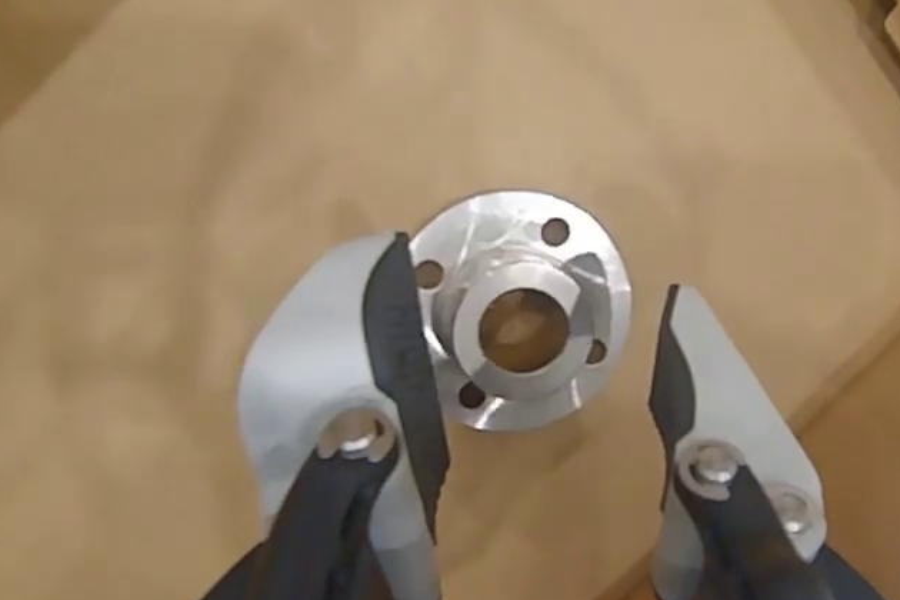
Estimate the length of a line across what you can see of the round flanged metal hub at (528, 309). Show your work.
Actual span ≈ 5.3 cm
Edge pixels: (505, 192), (551, 422)
Apparent span = sqrt((551 - 505)^2 + (422 - 192)^2) = 235 px
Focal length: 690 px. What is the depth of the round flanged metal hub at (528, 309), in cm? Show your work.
Depth = focal length * actual span / apparent span = 690 * 5.3 / 235 = 15.6 cm
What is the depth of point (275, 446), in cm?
10.1
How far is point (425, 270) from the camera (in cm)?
15.2
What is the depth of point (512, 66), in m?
0.15
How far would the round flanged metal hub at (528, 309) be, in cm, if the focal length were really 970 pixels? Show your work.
Depth = focal length * actual span / apparent span = 970 * 5.3 / 235 = 21.9 cm
